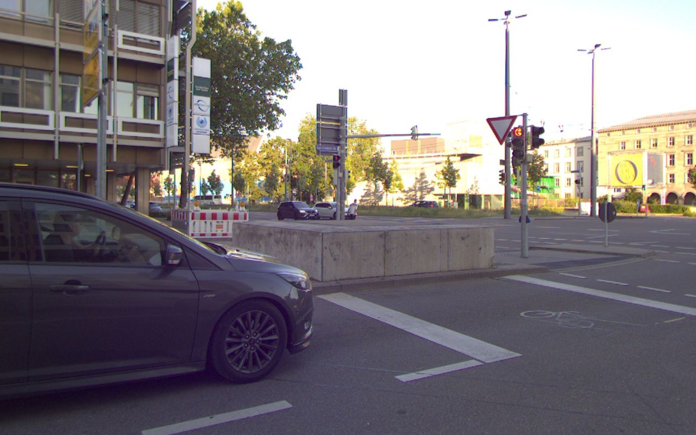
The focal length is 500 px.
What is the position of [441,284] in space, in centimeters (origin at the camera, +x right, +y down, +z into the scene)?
(148, 102, 818)

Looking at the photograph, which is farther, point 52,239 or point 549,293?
point 549,293

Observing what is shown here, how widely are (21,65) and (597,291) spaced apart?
23.8 metres

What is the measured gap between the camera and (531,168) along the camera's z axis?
48.8 m

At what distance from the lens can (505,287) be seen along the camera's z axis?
8083mm

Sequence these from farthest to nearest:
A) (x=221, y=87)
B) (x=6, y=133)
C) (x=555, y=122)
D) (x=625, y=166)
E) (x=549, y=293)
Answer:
(x=625, y=166), (x=555, y=122), (x=221, y=87), (x=6, y=133), (x=549, y=293)

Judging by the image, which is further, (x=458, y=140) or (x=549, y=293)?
(x=458, y=140)

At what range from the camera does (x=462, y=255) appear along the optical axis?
9436 millimetres

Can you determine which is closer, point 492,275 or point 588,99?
point 492,275

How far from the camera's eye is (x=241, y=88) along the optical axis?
112 feet

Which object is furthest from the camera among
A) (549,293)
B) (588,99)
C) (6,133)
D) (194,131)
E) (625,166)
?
(625,166)

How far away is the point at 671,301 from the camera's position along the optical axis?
7501mm

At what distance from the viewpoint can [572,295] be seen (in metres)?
7.63

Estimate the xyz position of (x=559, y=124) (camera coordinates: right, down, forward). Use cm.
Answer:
(1736, -743, 4250)

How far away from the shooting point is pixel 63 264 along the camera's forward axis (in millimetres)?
3577

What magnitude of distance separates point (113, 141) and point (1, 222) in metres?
22.0

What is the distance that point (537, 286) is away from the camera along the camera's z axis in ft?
26.9

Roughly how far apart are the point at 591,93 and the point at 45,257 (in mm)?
49417

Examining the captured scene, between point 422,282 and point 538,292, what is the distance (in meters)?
1.69

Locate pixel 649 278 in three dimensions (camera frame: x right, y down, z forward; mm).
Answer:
(5249, 1007, 9303)

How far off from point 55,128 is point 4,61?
11.3 ft

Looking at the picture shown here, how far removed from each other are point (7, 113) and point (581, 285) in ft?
75.5

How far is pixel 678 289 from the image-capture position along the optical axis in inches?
334
